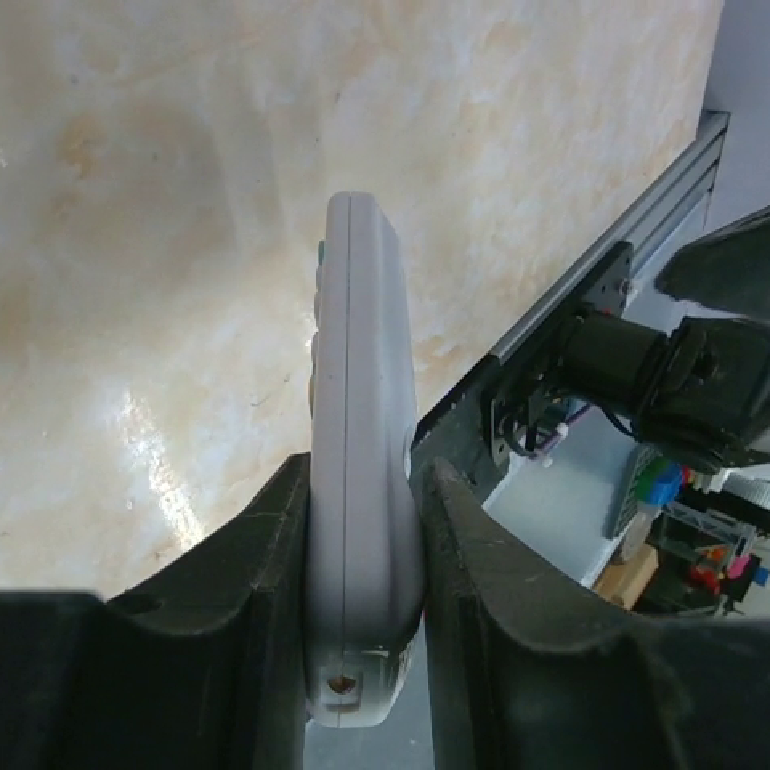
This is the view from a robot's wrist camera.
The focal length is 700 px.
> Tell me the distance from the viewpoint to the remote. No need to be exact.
Approximately 5 inches.
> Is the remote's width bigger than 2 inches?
Nope.
